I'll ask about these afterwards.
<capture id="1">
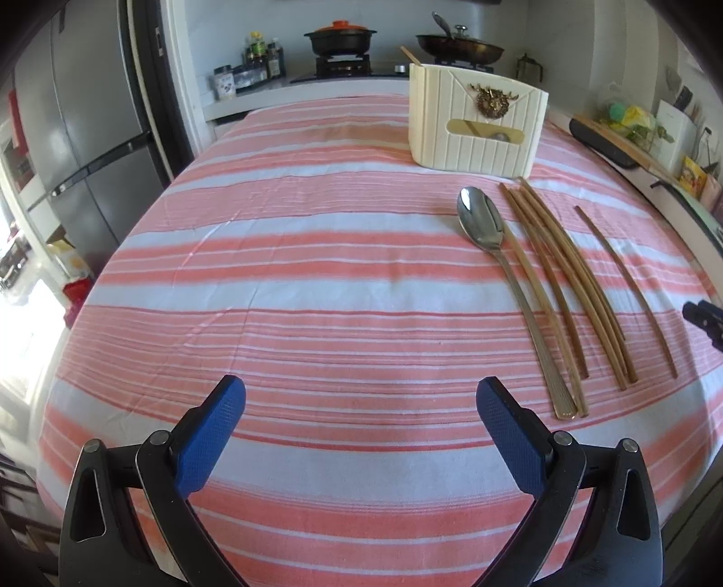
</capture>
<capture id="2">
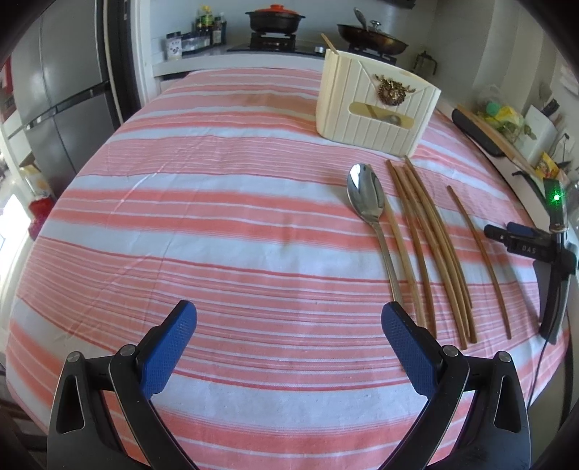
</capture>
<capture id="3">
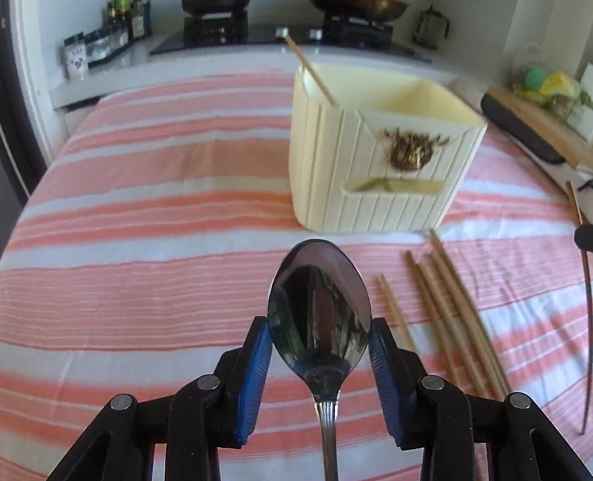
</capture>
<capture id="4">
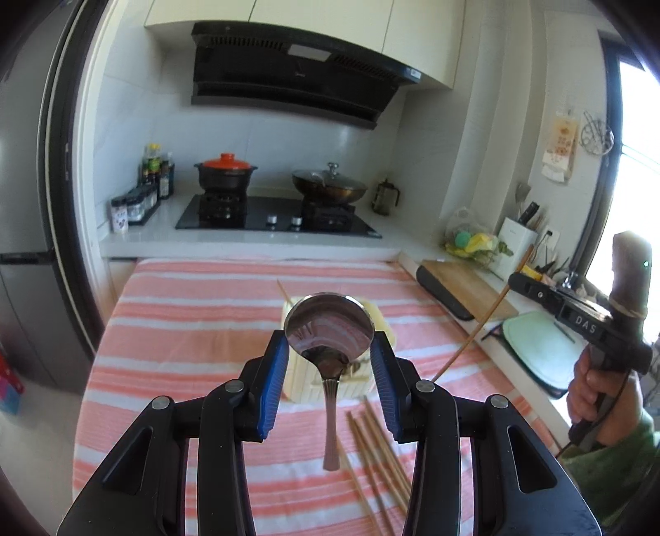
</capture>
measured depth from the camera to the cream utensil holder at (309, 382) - 0.348m
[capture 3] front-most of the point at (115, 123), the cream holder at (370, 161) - the cream holder at (370, 161)
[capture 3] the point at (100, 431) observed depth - 0.051m
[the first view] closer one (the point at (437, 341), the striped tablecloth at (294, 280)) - the point at (437, 341)
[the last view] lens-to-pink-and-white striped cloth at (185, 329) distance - 0.443m
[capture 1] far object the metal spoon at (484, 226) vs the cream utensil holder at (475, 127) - the cream utensil holder
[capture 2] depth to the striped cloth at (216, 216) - 0.187m
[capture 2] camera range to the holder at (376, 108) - 0.238m
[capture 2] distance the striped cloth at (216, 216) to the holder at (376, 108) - 0.239m
